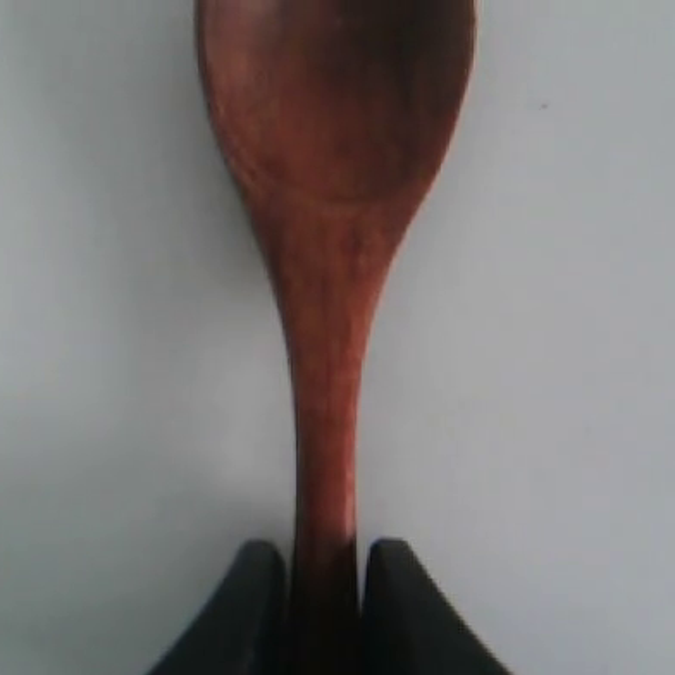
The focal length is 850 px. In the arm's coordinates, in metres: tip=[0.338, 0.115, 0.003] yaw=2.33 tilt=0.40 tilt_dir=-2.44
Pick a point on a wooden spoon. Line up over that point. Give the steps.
Wooden spoon: at (336, 95)
Going straight down, the gripper lands at: (326, 604)
Gap right in the picture ≈ -0.001 m
Gap up in the picture ≈ 0.069 m
Picture right, in the arm's axes = (cos(yaw), sin(yaw)) = (cos(2.33), sin(2.33)) = (-0.688, 0.725)
Picture up, in the arm's axes = (-sin(yaw), cos(yaw)) = (-0.725, -0.688)
Move = gap right × picture right + gap up × picture up = -0.001 × (-0.688, 0.725) + 0.069 × (-0.725, -0.688) = (-0.049, -0.048) m
Target = tip + move = (0.338, 0.115) + (-0.049, -0.048) = (0.289, 0.067) m
Distance to move = √((-0.049)² + (-0.048)²) = 0.069 m
Already lined up (within 0.02 m)? 0.069 ≥ 0.02, so no
